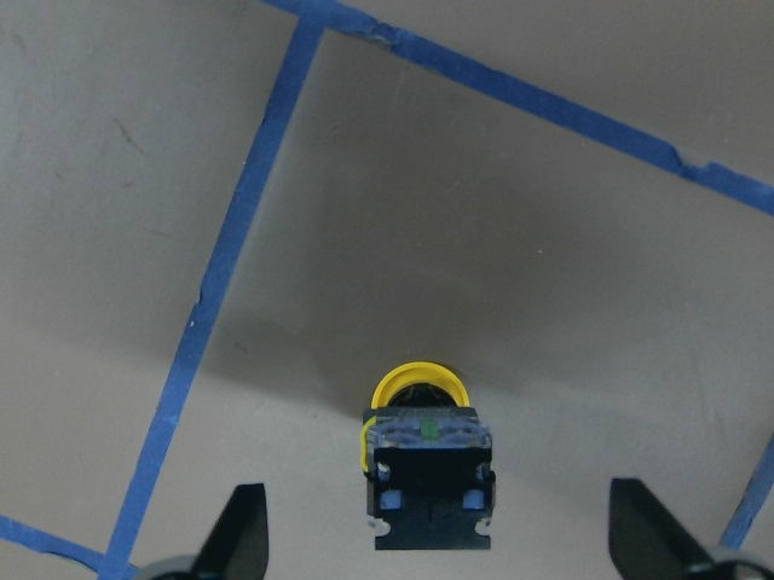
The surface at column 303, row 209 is 0.0 cm above the table.
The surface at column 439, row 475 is 7.0 cm above the table.
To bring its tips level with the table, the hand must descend 7.0 cm.
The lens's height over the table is 22.1 cm.
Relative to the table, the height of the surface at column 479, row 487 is 7.0 cm.
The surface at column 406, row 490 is 7.0 cm above the table.
